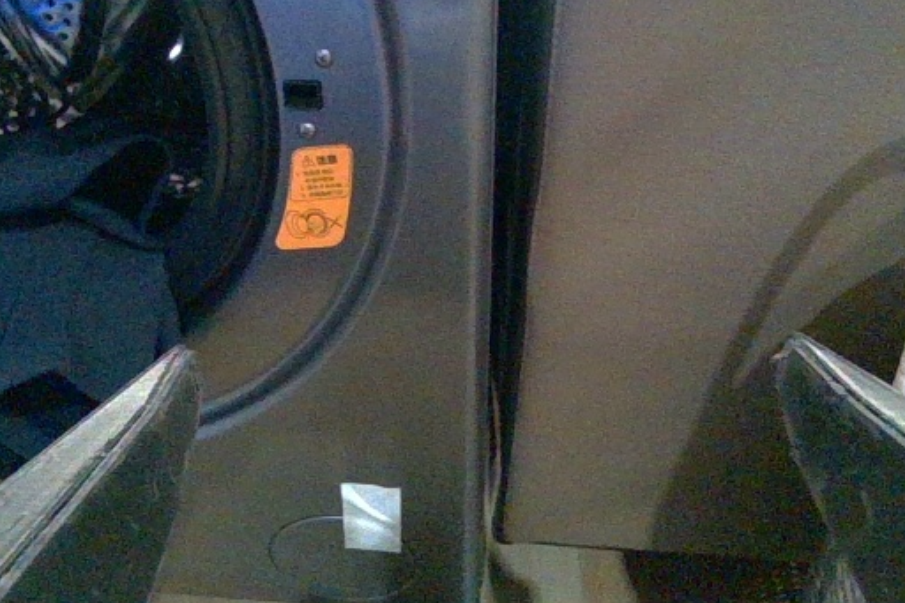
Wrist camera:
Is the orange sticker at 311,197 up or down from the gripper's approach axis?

You'd move down.

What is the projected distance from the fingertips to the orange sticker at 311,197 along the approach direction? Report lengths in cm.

23.3 centimetres forward.

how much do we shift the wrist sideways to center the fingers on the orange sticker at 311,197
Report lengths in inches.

It's 2.4 inches left.

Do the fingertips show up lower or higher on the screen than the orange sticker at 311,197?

The fingertips are lower in the frame.

